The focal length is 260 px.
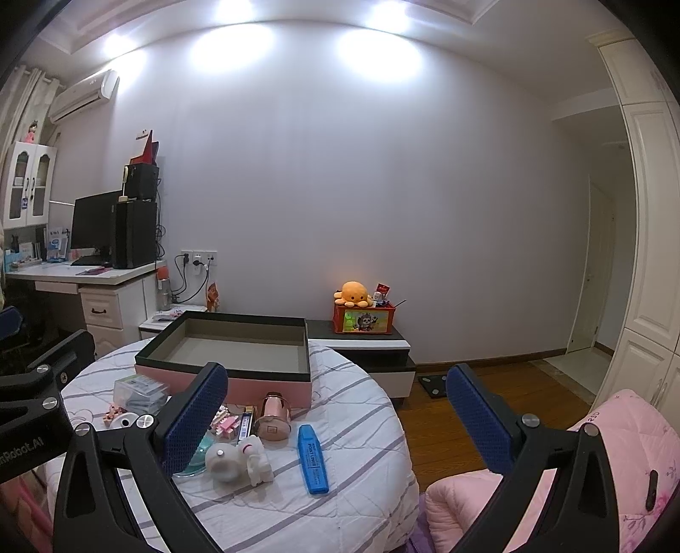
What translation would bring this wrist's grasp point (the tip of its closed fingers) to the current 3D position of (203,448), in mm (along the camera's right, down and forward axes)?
(-144, 135, 93)

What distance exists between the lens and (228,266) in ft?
4.82

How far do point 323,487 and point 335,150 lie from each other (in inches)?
61.70

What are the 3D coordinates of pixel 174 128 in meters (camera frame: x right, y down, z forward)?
(-1.027, -1.039, 1.200)

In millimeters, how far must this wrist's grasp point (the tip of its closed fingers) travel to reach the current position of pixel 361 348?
1195

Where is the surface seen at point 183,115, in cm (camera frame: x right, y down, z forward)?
(-96.8, -112.3, 118.8)

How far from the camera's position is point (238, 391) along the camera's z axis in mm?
334

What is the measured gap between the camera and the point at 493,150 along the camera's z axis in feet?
4.90

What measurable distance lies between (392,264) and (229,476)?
1.52 metres

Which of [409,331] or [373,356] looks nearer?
[373,356]

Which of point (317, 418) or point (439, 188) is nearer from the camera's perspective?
point (317, 418)

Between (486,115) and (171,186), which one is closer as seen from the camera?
(171,186)

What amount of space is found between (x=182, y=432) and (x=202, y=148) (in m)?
1.69

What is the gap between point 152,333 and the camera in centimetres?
111.5

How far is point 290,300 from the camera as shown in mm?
1570

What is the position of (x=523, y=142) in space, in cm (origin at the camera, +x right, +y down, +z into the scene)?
(156.5, -123.5, 149.1)

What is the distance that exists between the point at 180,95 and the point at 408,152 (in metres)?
1.57

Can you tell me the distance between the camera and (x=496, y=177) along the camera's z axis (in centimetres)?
154.5

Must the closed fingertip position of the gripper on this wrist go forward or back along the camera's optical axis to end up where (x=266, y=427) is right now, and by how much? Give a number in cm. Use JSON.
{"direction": "forward", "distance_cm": 14.8}

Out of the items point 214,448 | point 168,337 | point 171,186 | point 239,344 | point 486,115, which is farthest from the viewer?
point 486,115

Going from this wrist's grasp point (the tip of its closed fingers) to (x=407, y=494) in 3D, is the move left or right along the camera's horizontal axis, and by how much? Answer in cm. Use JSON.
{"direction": "right", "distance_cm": 8.3}

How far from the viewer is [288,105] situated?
128.1cm

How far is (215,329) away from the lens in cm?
53.6

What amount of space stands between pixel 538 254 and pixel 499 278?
0.54 metres

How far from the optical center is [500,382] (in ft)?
5.42

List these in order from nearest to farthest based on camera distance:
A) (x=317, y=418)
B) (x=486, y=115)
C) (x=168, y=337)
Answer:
1. (x=317, y=418)
2. (x=168, y=337)
3. (x=486, y=115)

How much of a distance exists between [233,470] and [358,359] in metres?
1.15
